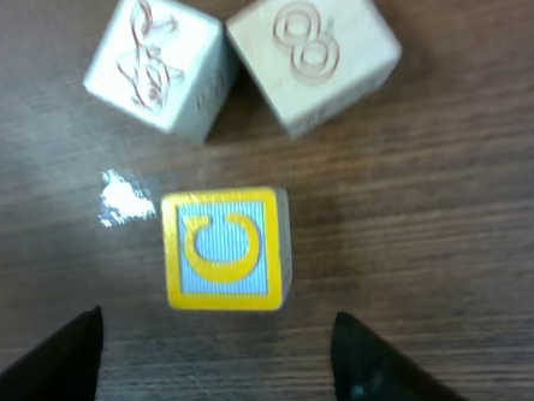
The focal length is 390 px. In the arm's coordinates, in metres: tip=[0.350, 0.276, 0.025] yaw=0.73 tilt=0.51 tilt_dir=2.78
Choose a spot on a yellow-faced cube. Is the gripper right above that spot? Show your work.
Yellow-faced cube: at (226, 225)
Spot straight below the gripper: (240, 298)
Offset right in the image ~ 0.002 m
Offset up in the image ~ 0.025 m
Image right, in the arm's axes = (cos(yaw), sin(yaw)) = (cos(0.73), sin(0.73)) = (0.745, 0.667)
Image up, in the arm's axes = (-sin(yaw), cos(yaw)) = (-0.667, 0.745)
Move = offset right * image right + offset up * image up = 0.002 * (0.745, 0.667) + 0.025 * (-0.667, 0.745) = (-0.015, 0.020) m
Goal = tip + move = (0.350, 0.276) + (-0.015, 0.020) = (0.335, 0.296) m
Distance to move = sqrt((-0.015)**2 + 0.020**2) = 0.025 m
Lined up (within 0.02 m)? 0.025 >= 0.02, so no
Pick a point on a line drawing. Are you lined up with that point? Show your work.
Line drawing: at (149, 74)
Spot straight below the gripper: (240, 298)
Offset right in the image ~ -0.018 m
Offset up in the image ~ 0.064 m
Image right, in the arm's axes = (cos(yaw), sin(yaw)) = (cos(0.73), sin(0.73)) = (0.745, 0.667)
Image up, in the arm's axes = (-sin(yaw), cos(yaw)) = (-0.667, 0.745)
Move = offset right * image right + offset up * image up = -0.018 * (0.745, 0.667) + 0.064 * (-0.667, 0.745) = (-0.056, 0.036) m
Goal = tip + move = (0.350, 0.276) + (-0.056, 0.036) = (0.294, 0.312) m
Distance to move = sqrt((-0.056)**2 + 0.036**2) = 0.067 m
Lined up (within 0.02 m)? 0.067 >= 0.02, so no
